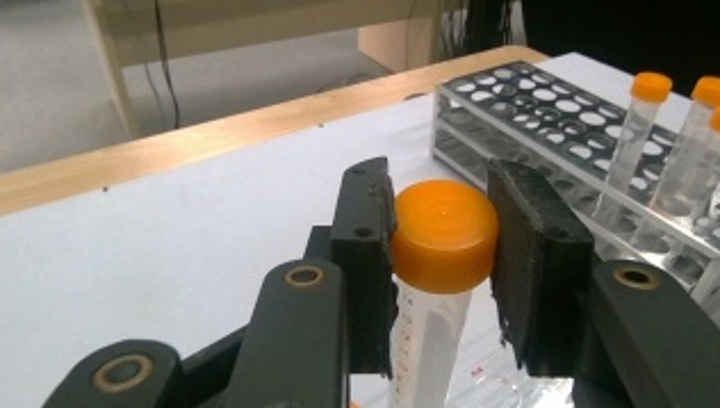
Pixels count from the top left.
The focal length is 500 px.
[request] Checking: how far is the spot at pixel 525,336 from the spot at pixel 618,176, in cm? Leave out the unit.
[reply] 26.0
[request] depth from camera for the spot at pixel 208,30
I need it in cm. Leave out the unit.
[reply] 153.9
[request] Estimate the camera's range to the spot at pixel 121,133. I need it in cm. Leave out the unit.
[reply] 187.5
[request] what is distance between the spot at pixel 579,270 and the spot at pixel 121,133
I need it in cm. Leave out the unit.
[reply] 203.6
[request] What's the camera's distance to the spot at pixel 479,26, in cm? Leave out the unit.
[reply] 154.0
